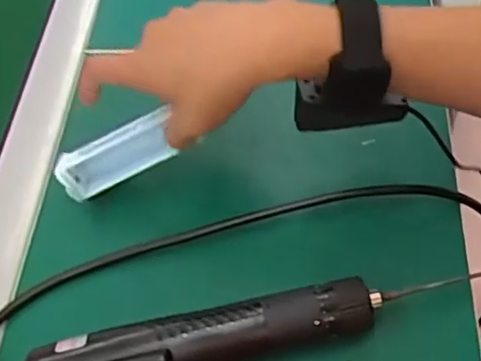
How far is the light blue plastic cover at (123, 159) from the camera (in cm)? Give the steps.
Endpoints: (53, 172), (168, 118)
Actual size ≈ 8.7 cm
Size in the image = sqrt((168 - 53)^2 + (172 - 118)^2) = 127 px
Focal length ≈ 630 px
Depth = focal length * actual size / size in the image = 630 * 8.7 / 127 = 43.2 cm
